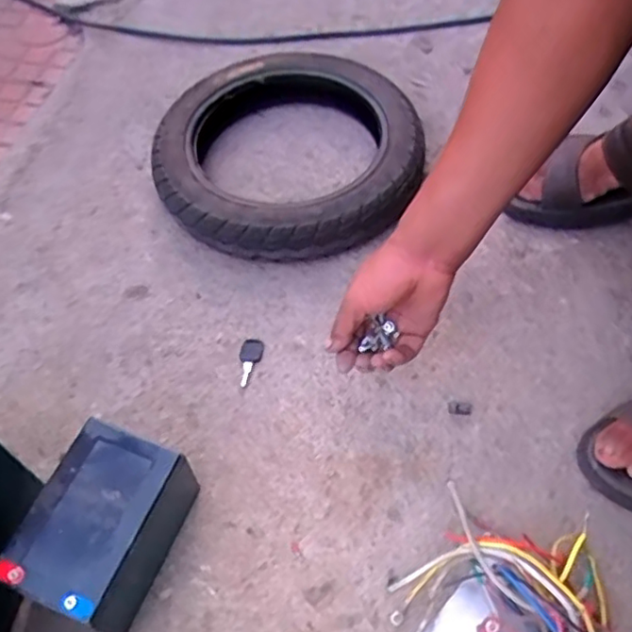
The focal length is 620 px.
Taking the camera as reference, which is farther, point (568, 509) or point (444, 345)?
point (444, 345)

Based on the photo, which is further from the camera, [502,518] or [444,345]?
[444,345]

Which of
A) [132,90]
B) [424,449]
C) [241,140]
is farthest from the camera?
[132,90]

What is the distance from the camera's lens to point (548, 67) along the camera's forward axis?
0.451 metres

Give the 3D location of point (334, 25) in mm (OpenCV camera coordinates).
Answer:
(33, -525, 1125)

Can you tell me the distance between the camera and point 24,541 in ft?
1.659

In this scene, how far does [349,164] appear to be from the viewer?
896 mm

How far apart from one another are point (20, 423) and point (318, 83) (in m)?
0.646

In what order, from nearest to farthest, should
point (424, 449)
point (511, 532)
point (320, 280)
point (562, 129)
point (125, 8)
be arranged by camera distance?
point (562, 129) < point (511, 532) < point (424, 449) < point (320, 280) < point (125, 8)

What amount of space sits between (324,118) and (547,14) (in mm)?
545

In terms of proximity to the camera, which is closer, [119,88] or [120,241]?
[120,241]

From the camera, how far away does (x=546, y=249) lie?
0.763 metres

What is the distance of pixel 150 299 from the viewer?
30.19 inches

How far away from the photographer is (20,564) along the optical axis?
0.497 meters

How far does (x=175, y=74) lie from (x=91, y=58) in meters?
0.204

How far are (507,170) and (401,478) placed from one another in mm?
314

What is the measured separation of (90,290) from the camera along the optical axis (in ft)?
2.542

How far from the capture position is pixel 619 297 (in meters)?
0.712

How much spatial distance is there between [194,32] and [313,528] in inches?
36.85

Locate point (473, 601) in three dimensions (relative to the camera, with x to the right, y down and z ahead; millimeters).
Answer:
(133, 241, 525)

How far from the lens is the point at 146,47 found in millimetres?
1110

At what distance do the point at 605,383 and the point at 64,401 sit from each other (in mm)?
582

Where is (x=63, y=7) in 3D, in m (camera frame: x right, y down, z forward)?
(-0.507, -0.621, 1.250)
